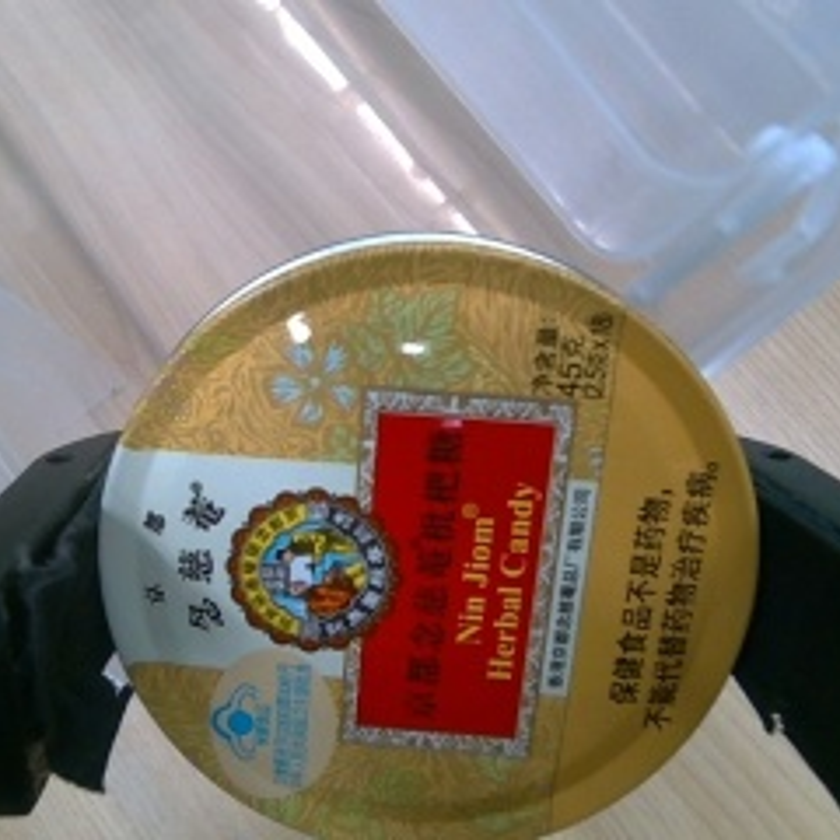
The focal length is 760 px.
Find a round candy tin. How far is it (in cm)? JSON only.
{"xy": [428, 526], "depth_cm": 6.8}
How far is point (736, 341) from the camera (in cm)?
24.2
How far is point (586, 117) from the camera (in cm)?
25.5
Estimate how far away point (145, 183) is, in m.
0.252
